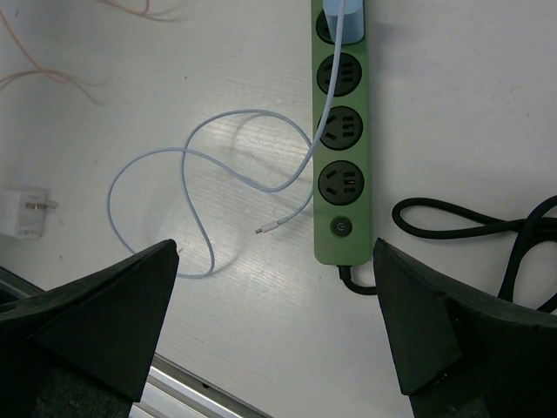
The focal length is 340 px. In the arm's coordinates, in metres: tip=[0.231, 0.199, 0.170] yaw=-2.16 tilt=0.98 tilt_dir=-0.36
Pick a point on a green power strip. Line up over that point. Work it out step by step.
Green power strip: pixel (341, 131)
Going straight down, the gripper lands at: (331, 241)
Gap right in the image ≈ 0.009 m
Gap up in the image ≈ 0.089 m
Image right, in the arm's axes = (cos(yaw), sin(yaw)) = (cos(-2.16), sin(-2.16)) = (-0.556, -0.831)
Image up, in the arm's axes = (-sin(yaw), cos(yaw)) = (0.831, -0.556)
Move = gap right × image right + gap up × image up = 0.009 × (-0.556, -0.831) + 0.089 × (0.831, -0.556) = (0.069, -0.057) m
Goal = tip + move = (0.231, 0.199) + (0.069, -0.057) = (0.300, 0.142) m
Distance to move = √(0.069² + (-0.057)²) = 0.089 m
Lined up to begin with (within 0.02 m)? 0.089 ≥ 0.02, so no
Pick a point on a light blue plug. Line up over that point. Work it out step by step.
Light blue plug: pixel (352, 29)
Going straight down, the gripper lands at: (331, 241)
Gap right in the image ≈ 0.021 m
Gap up in the image ≈ 0.161 m
Image right, in the arm's axes = (cos(yaw), sin(yaw)) = (cos(-2.16), sin(-2.16)) = (-0.556, -0.831)
Image up, in the arm's axes = (-sin(yaw), cos(yaw)) = (0.831, -0.556)
Move = gap right × image right + gap up × image up = 0.021 × (-0.556, -0.831) + 0.161 × (0.831, -0.556) = (0.122, -0.107) m
Goal = tip + move = (0.231, 0.199) + (0.122, -0.107) = (0.353, 0.092) m
Distance to move = √(0.122² + (-0.107)²) = 0.162 m
Lined up to begin with (within 0.02 m)? 0.162 ≥ 0.02, so no
